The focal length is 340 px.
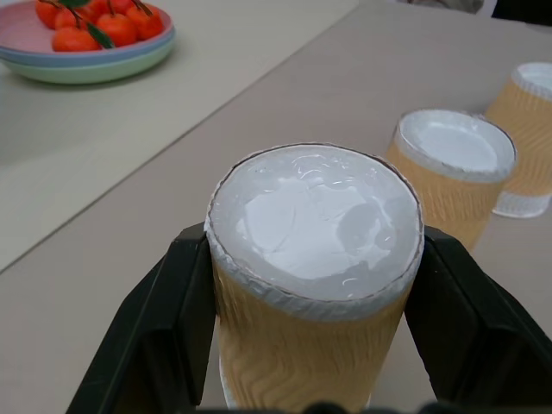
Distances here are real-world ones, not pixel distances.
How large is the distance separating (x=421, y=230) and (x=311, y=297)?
32 millimetres

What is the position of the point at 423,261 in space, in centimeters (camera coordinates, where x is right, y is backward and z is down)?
(3.5, -8.0, 1.3)

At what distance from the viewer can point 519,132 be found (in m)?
0.21

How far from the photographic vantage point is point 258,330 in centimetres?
7.3

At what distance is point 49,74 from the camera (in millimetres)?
322

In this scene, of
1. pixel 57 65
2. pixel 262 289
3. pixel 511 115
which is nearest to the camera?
pixel 262 289

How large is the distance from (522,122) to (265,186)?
0.20m

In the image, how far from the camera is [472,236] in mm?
164

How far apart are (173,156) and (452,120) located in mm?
200

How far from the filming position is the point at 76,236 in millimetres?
209

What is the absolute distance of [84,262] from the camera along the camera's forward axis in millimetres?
196

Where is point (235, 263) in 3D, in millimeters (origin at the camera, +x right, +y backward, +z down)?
(-8, -70, 11)

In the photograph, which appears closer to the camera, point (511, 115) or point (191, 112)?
point (511, 115)

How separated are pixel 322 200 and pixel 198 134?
234 millimetres

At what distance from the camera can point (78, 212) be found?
22.4 cm

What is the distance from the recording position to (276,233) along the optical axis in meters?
0.08

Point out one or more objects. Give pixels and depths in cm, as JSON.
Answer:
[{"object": "upside-down paper cup", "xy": [314, 275], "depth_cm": 6.9}]

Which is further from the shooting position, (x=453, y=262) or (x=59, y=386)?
(x=59, y=386)
